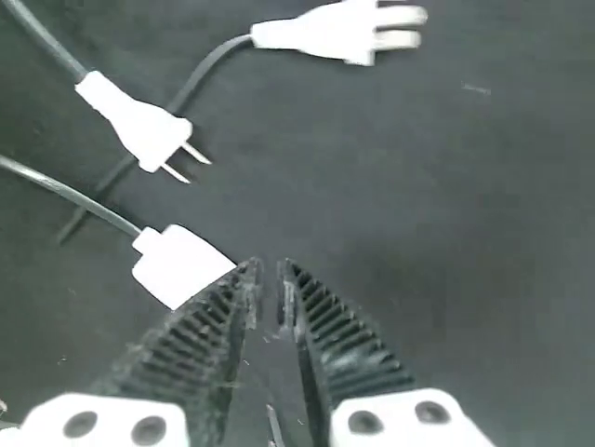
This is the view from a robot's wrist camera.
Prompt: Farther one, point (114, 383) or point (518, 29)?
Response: point (518, 29)

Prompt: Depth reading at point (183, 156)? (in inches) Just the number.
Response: 7

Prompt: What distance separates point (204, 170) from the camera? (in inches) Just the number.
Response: 7

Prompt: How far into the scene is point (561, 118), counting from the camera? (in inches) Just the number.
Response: 7

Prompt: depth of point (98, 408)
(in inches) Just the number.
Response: 3

